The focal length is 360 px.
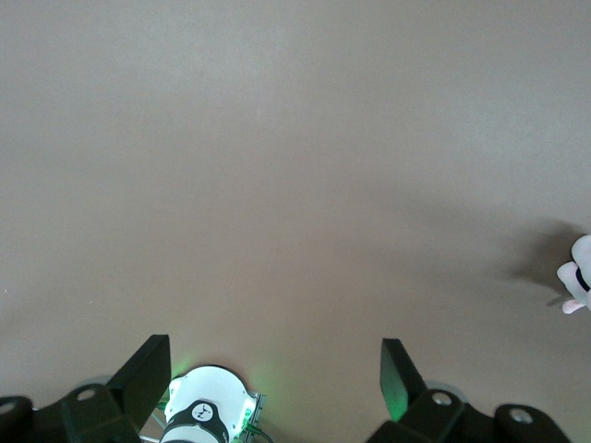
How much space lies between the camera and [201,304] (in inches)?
27.04

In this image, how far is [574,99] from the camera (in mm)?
536

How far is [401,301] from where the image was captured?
2.138ft

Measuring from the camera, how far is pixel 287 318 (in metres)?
0.681

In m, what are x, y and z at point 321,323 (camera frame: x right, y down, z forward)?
(0.045, 0.186, 0.678)

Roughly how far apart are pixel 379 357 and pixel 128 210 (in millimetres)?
543

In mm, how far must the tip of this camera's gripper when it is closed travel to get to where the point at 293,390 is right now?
627

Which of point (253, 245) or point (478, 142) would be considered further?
point (253, 245)

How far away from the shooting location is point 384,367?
0.145 meters

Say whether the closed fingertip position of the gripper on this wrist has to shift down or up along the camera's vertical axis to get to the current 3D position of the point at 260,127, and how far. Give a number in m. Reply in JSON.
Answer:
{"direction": "up", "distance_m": 0.222}

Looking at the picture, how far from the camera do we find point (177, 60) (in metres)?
0.565

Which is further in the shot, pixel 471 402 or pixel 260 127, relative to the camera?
pixel 471 402

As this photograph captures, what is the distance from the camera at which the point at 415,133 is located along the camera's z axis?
0.568 m

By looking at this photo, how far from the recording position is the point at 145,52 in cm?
56.5

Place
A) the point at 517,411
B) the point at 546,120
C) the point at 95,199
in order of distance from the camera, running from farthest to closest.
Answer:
the point at 95,199 > the point at 546,120 > the point at 517,411

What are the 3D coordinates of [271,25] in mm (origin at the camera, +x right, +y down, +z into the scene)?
(-41, -304, 540)

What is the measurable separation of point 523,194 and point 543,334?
0.272 m

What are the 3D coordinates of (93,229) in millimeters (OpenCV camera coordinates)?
(-380, 7, 660)

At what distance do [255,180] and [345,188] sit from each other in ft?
0.504

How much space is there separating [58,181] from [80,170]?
1.98 inches

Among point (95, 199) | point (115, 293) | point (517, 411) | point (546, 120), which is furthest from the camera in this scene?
point (115, 293)

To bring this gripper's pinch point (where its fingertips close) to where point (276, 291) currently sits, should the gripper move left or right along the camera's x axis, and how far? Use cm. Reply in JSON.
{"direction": "left", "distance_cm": 3.0}

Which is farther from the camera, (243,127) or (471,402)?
(471,402)

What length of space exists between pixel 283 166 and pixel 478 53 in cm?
34.2

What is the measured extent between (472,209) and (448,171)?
3.12 inches

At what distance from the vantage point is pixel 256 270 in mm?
658

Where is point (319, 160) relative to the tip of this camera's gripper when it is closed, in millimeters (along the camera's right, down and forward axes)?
(45, -170, 428)
